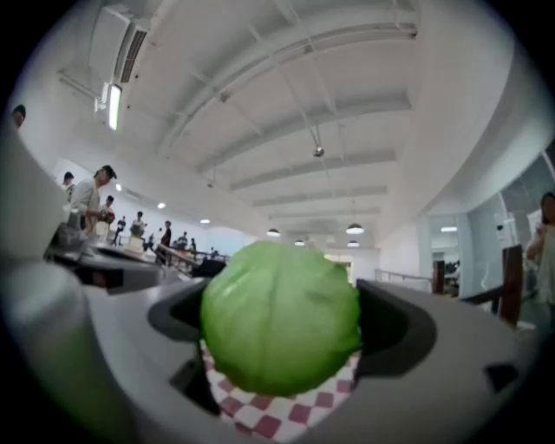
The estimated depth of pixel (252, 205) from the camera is 5.52 meters.
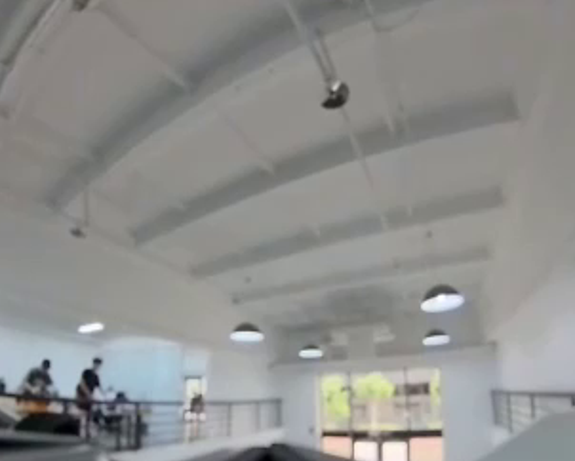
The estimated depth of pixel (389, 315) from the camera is 5.83 meters.
